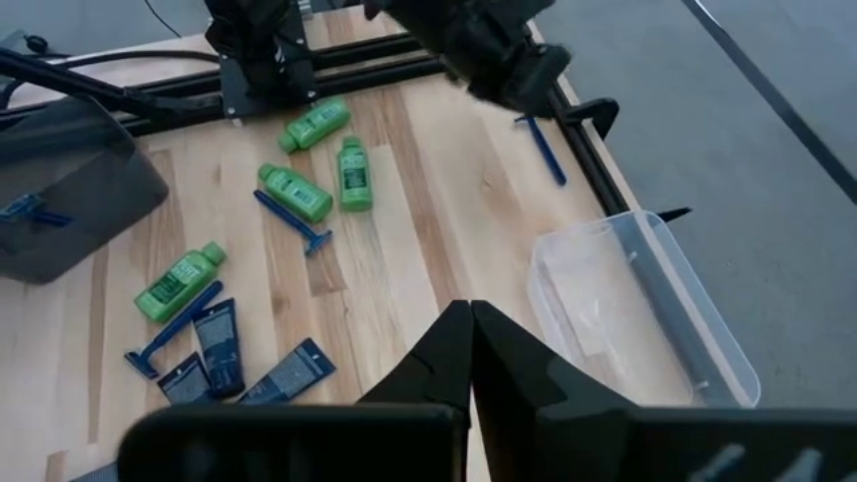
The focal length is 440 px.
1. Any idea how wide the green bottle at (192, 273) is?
3.9 cm.
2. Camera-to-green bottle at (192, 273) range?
46.7 cm.
